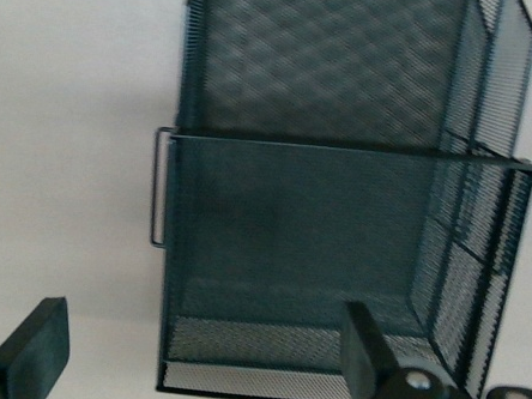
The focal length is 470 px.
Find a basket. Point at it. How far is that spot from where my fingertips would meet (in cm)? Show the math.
Where the fingertips would meet: at (208, 310), depth ≈ 16.4 cm
Basket: at (332, 176), depth ≈ 45.9 cm
Forward = object depth − fingertip depth = 45.9 − 16.4 = 29.5 cm
Right of the fingertips ≈ 10.3 cm
Down from the fingertips ≈ -2.6 cm
Distance = √(forward² + right² + down²) = √(29.5² + 10.3² + (-2.6)²) = 31.4 cm
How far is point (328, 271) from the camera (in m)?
0.482
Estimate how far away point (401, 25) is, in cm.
43.1
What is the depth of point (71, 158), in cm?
46.2
